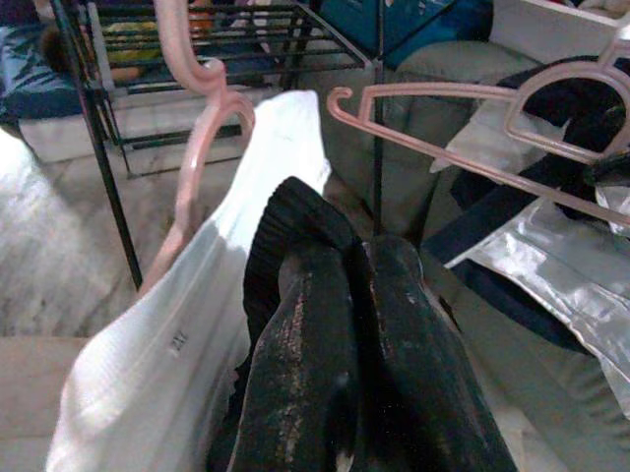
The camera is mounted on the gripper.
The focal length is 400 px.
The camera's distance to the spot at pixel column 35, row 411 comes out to 0.724 metres.
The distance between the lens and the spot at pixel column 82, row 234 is 0.980 metres.
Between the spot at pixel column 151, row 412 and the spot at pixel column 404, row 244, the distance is 0.117 metres.
